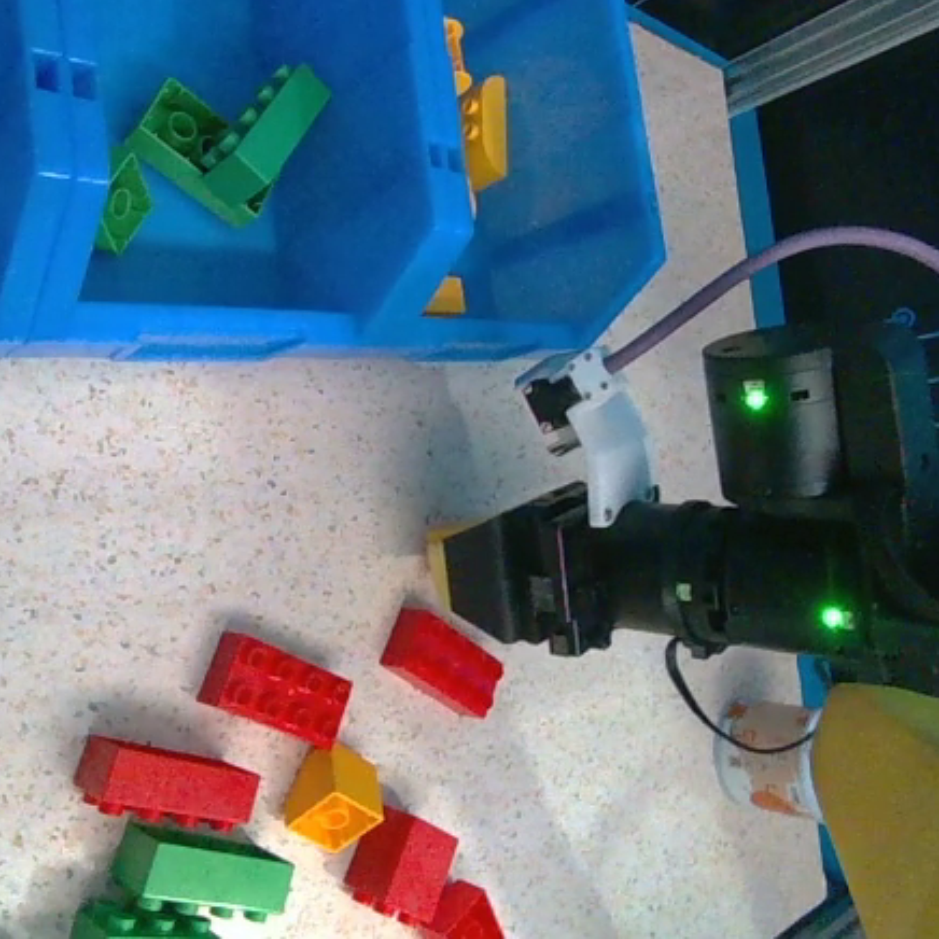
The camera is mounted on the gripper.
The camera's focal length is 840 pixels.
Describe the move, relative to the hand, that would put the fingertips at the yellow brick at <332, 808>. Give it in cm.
left 2.7 centimetres / down 24.6 centimetres / forward 18.2 centimetres
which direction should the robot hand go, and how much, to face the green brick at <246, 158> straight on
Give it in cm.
left 6.3 centimetres / up 1.3 centimetres
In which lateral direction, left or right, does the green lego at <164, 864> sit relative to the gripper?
left
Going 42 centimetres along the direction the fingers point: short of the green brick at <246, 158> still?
no
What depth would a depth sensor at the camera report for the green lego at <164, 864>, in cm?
31.0 centimetres
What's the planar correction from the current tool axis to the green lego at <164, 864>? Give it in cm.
left 8.5 centimetres / down 21.5 centimetres
